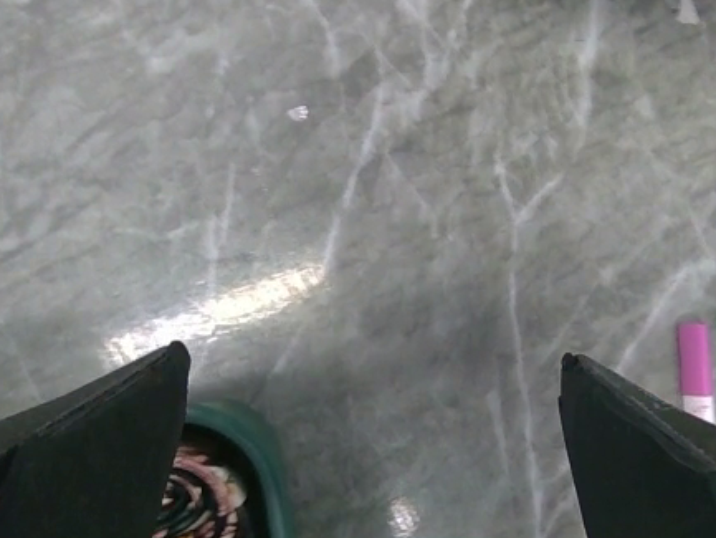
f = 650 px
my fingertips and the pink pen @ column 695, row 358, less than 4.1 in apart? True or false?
false
